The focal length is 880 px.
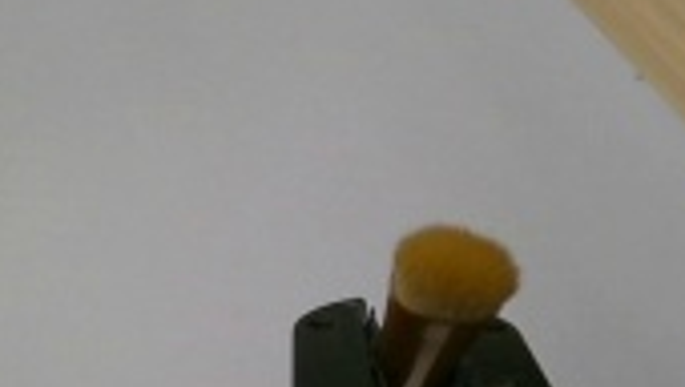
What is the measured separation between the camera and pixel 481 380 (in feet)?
0.280

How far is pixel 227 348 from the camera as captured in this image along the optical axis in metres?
0.341

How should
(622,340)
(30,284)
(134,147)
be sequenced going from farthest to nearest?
1. (134,147)
2. (30,284)
3. (622,340)

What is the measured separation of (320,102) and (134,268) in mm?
111

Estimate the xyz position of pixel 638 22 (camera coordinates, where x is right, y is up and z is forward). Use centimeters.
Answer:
(14.2, 8.1, 44.0)

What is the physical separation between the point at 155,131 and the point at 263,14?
7.9 centimetres

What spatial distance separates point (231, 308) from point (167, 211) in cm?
5.6

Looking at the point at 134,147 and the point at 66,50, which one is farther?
the point at 66,50

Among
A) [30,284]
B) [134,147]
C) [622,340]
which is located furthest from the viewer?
[134,147]

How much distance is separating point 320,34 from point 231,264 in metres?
0.124

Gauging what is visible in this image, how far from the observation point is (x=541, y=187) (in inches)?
14.53

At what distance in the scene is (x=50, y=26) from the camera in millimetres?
439

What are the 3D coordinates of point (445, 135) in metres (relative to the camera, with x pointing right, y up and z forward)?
(0.044, 0.024, 0.386)

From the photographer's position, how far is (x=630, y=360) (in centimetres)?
32.8

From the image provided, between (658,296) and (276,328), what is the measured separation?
14.9cm

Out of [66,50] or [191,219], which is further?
[66,50]

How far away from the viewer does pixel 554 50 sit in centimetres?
40.6

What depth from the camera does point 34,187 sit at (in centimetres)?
39.1

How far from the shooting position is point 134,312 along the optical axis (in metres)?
0.354

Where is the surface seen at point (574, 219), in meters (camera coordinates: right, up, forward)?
(0.093, -0.011, 0.360)

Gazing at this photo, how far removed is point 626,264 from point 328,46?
16.6 cm

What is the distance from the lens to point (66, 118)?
1.342 feet
